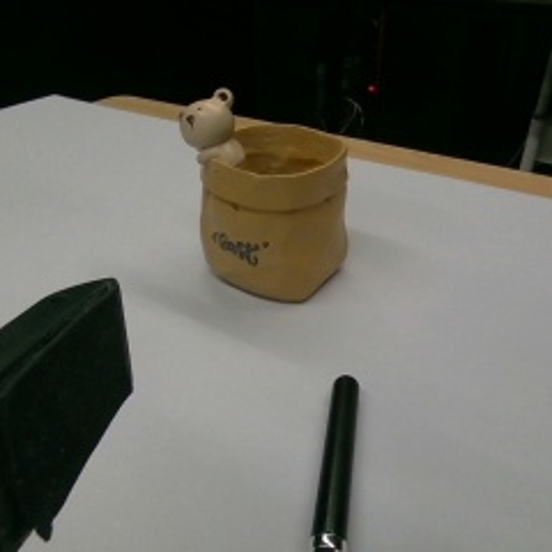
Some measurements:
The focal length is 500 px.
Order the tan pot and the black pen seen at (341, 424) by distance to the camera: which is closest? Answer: black pen
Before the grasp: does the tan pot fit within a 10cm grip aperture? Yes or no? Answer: Yes.
